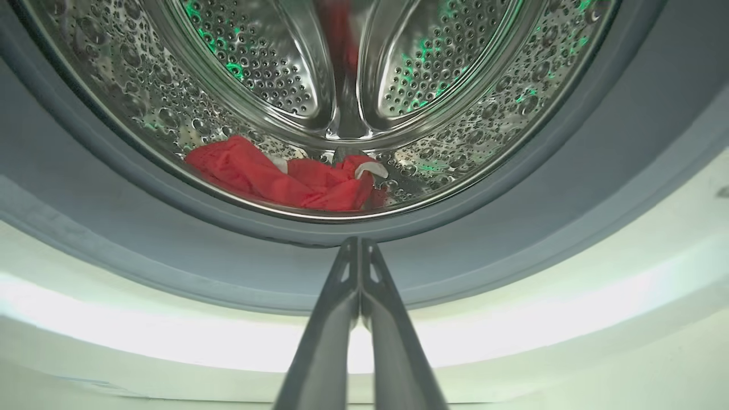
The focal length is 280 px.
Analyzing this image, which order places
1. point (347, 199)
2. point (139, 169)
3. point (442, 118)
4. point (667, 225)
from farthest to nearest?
1. point (442, 118)
2. point (347, 199)
3. point (139, 169)
4. point (667, 225)

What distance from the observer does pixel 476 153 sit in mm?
372

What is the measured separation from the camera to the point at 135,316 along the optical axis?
0.20 meters

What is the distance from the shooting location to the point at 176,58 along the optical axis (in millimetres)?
384

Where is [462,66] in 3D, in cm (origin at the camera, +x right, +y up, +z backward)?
(15.3, 23.1, -42.5)

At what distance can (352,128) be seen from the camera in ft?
1.61

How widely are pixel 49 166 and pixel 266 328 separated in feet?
0.54

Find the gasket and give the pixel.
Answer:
[484, 228]

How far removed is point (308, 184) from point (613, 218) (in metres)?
0.28

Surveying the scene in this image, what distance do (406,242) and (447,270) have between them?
50 mm

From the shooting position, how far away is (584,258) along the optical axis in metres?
0.15

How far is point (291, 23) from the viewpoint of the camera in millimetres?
387

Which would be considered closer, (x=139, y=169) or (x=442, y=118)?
(x=139, y=169)

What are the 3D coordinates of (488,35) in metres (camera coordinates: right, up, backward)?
(0.180, 0.259, -0.392)

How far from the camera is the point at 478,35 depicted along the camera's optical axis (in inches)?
15.55

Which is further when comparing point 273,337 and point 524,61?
point 524,61

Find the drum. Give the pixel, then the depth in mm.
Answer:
(256,85), 456 mm

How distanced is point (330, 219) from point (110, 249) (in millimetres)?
156

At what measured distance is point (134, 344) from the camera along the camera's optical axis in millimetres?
201
